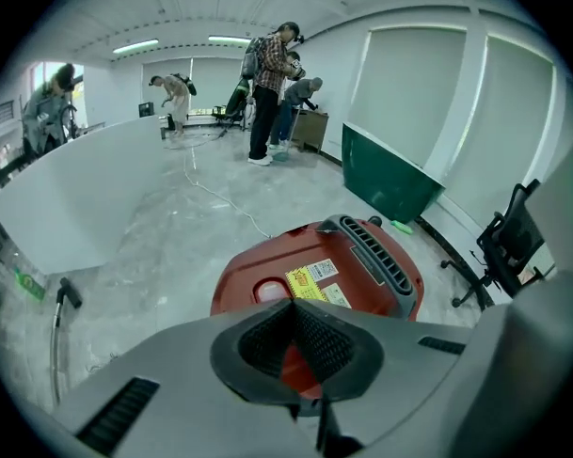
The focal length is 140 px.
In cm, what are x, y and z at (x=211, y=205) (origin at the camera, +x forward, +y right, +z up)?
(89.1, -50.4, 15.8)

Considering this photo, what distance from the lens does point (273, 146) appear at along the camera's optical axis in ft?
7.935

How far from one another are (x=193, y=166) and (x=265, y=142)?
2.778 ft

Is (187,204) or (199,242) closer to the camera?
(199,242)

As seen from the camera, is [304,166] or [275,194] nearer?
[275,194]

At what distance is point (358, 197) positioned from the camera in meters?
1.441

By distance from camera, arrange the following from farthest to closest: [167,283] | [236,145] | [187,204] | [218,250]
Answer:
[236,145], [187,204], [218,250], [167,283]

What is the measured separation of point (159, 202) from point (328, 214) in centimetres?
125.4

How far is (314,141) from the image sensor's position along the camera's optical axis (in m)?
2.516

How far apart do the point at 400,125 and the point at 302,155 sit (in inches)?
62.76

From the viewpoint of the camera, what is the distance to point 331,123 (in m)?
2.232

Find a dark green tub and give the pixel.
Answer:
[389, 183]

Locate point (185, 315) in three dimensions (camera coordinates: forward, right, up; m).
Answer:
(0.407, -0.365, -0.310)

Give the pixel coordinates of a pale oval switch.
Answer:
[269, 292]

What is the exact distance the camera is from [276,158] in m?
1.889

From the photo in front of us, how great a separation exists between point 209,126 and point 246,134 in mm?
2233

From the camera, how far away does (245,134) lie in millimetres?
3174

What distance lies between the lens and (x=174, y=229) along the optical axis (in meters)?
0.679

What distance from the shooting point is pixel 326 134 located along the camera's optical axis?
2419 millimetres
